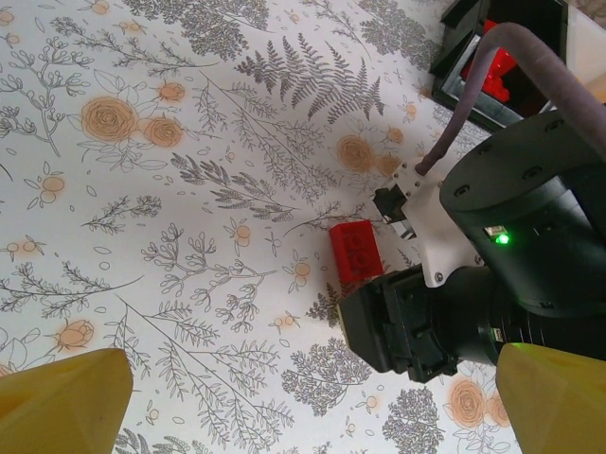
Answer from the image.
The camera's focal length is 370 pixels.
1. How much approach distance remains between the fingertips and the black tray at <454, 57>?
36.1 cm.
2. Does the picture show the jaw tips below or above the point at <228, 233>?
Below.
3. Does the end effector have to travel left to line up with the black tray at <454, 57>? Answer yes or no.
No.
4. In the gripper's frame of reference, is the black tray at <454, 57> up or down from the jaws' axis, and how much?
6.5 cm up.
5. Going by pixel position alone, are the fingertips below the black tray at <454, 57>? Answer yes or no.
Yes.
